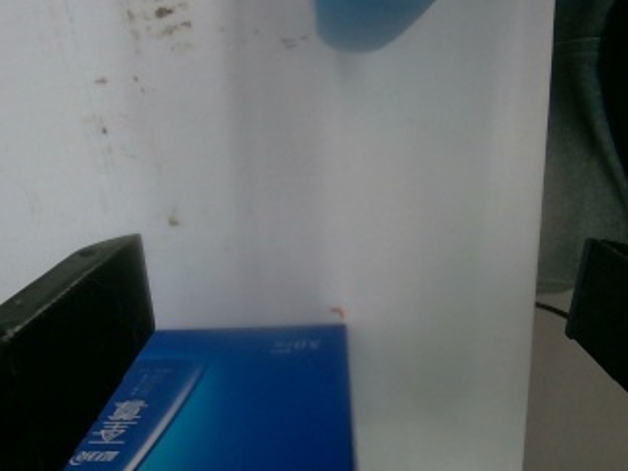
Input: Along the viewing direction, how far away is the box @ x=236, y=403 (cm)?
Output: Roughly 23.8cm
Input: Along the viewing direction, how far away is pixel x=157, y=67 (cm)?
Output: Roughly 27.4cm
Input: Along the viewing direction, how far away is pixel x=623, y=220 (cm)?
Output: Roughly 37.3cm
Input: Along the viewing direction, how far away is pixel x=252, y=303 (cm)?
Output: Roughly 32.0cm
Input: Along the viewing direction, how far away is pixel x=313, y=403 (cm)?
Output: Roughly 23.5cm
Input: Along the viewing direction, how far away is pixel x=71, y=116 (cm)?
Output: Roughly 28.6cm
